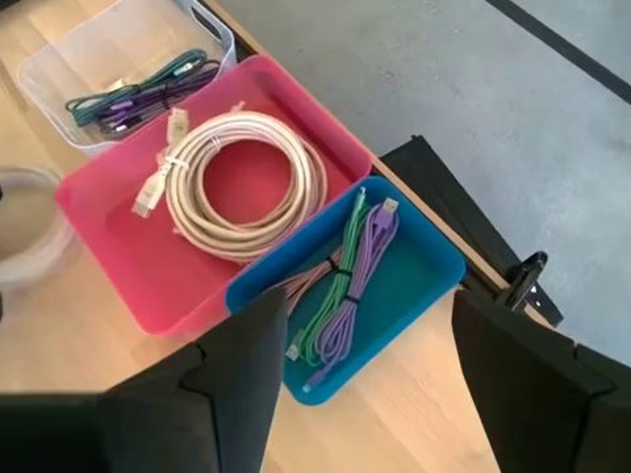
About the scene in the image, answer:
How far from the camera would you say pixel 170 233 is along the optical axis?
18.16 inches

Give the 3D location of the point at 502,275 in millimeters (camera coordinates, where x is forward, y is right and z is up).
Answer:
(434, 195, -40)

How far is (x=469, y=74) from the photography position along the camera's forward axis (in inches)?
58.92

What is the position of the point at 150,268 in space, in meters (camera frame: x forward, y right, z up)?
(0.450, -0.170, -0.033)

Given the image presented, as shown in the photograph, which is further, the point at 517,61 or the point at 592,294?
the point at 517,61

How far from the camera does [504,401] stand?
8.0 cm

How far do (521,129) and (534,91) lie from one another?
0.172 metres

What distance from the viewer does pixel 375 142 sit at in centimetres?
142.1

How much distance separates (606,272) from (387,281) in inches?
44.98

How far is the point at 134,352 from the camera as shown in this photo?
1.385 feet

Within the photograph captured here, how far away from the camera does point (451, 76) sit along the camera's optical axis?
149.8 cm

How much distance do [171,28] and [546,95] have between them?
1359 mm

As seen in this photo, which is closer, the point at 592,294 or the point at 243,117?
the point at 243,117

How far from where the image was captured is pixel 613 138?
1.382 meters

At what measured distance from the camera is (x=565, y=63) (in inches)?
58.83

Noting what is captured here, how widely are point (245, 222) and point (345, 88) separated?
1.172 metres

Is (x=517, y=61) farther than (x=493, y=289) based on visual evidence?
Yes
